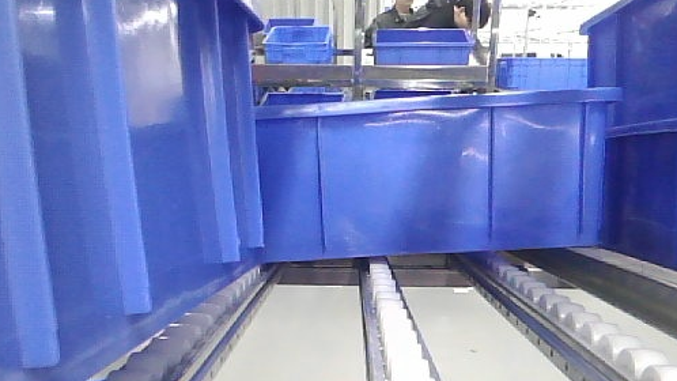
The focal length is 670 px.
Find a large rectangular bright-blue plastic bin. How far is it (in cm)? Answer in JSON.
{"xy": [460, 172], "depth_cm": 73.1}
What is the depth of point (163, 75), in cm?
35.7
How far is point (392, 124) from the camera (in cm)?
72.5
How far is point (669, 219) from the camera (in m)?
0.682
